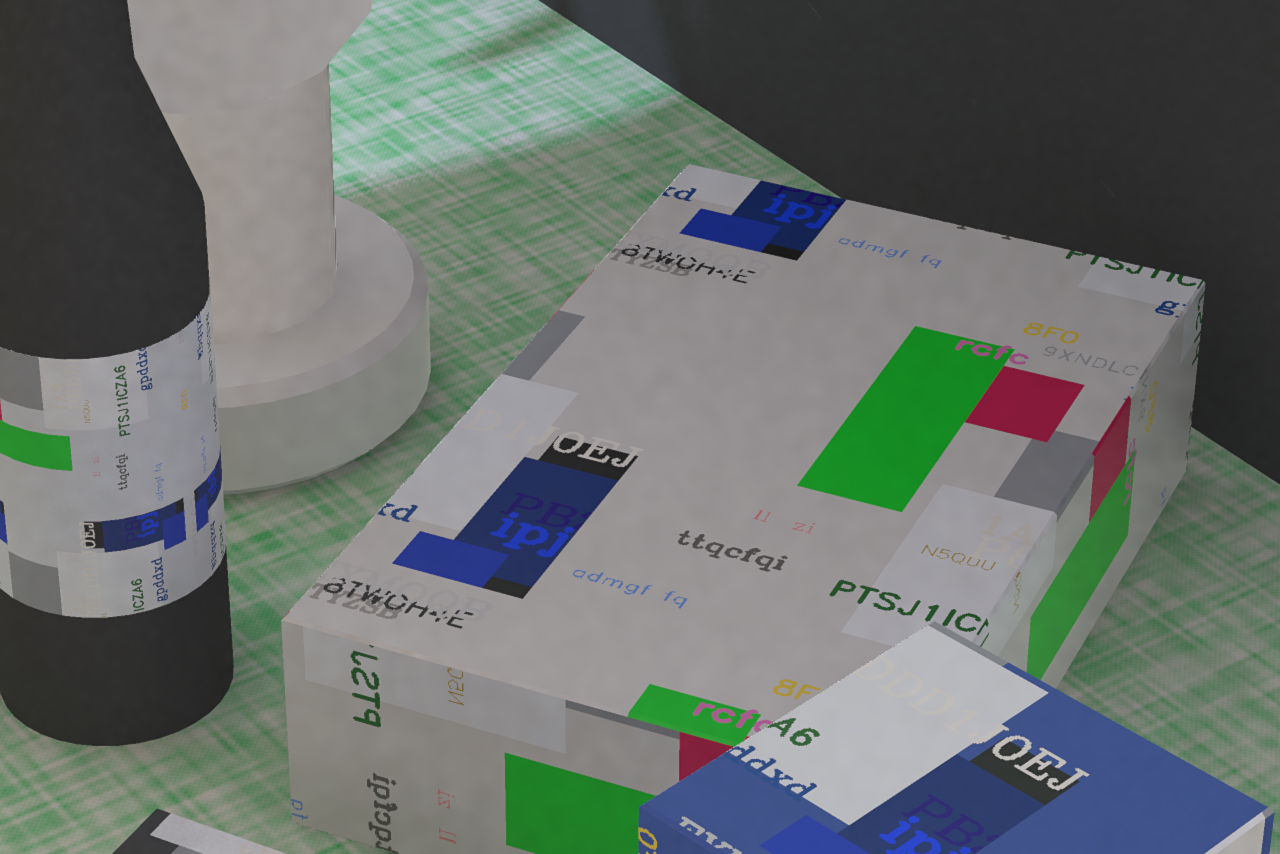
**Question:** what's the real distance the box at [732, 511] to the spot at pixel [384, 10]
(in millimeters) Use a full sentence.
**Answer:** The segment joining the box at [732, 511] and the spot at pixel [384, 10] has a length of 407 millimetres.

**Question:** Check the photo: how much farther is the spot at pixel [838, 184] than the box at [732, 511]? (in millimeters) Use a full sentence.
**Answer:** In this image, the spot at pixel [838, 184] is behind the box at [732, 511] by roughly 253 millimetres.

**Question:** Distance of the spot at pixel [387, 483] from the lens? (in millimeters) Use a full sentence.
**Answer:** Looking through the camera, the spot at pixel [387, 483] is about 1083 millimetres away.

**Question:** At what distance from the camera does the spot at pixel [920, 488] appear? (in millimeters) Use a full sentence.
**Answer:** In this image, the depth of the spot at pixel [920, 488] is roughly 971 millimetres.

